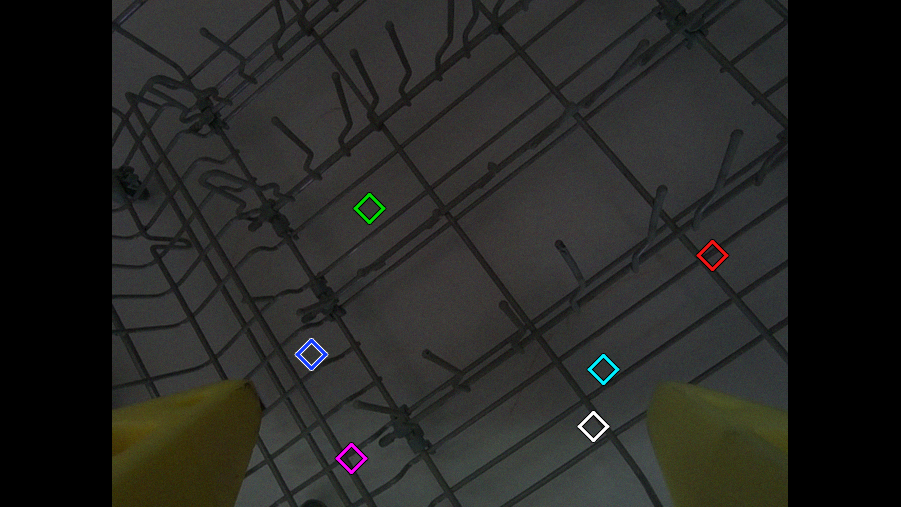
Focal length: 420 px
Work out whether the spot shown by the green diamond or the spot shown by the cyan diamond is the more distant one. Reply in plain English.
Between the spot shown by the green diamond and the spot shown by the cyan diamond, the more distant from the lens is the spot shown by the green diamond.
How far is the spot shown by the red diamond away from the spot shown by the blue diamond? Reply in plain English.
The direct distance between the spot shown by the red diamond and the spot shown by the blue diamond works out to 299 mm.
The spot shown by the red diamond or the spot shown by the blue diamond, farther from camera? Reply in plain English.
Of the spot shown by the red diamond and the spot shown by the blue diamond, the one with the larger depth is the spot shown by the blue diamond.
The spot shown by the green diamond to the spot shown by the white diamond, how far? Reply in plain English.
Measured point to point, the spot shown by the green diamond and the spot shown by the white diamond are 230 mm apart.
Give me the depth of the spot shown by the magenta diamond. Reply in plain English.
Relative to the camera, the spot shown by the magenta diamond sits at a depth of 319 mm.
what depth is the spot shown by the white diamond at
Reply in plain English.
The depth of the spot shown by the white diamond is 284 mm.
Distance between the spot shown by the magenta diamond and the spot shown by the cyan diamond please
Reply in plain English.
From the spot shown by the magenta diamond to the spot shown by the cyan diamond it is 202 mm.
